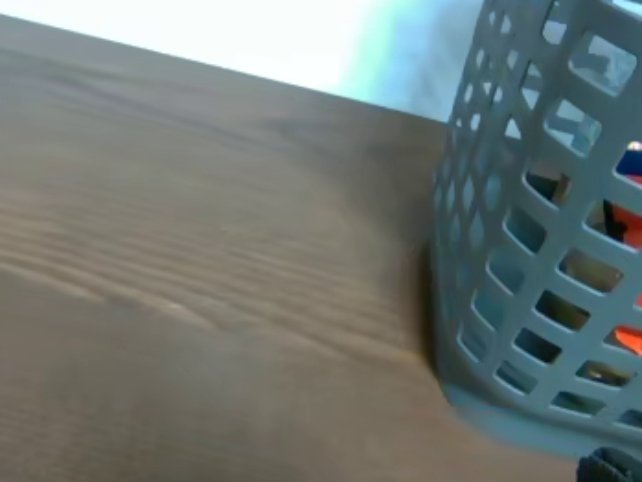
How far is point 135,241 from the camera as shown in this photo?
14.37 inches

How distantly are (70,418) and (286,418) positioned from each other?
0.10 m

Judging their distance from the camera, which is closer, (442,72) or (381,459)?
(381,459)

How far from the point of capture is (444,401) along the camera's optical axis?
327 millimetres

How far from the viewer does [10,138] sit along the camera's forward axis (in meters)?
0.42

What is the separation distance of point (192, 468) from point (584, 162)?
199mm

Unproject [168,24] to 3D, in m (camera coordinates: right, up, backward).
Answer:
(-0.150, 0.211, -0.584)

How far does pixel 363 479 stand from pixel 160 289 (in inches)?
6.02

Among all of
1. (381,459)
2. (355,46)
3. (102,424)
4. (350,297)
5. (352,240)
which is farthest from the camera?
(355,46)

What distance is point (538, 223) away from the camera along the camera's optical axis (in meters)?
0.25

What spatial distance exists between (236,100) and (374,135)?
0.13 meters

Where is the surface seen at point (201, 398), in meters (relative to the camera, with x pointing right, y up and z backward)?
(-0.059, -0.077, -0.287)

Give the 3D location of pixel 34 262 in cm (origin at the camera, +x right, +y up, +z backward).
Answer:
(-16.4, -1.2, -33.0)

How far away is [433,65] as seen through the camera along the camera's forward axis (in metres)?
0.60

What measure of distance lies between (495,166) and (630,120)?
0.08 meters

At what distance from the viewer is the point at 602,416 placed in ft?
0.92

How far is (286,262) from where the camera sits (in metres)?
0.39

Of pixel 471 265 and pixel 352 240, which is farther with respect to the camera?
pixel 352 240

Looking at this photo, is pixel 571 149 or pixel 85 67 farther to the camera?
pixel 85 67

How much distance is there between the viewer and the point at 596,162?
0.677 ft

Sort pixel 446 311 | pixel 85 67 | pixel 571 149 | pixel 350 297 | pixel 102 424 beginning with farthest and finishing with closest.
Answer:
pixel 85 67 > pixel 350 297 > pixel 446 311 > pixel 102 424 > pixel 571 149

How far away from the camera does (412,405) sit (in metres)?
0.32

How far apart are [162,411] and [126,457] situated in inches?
1.15
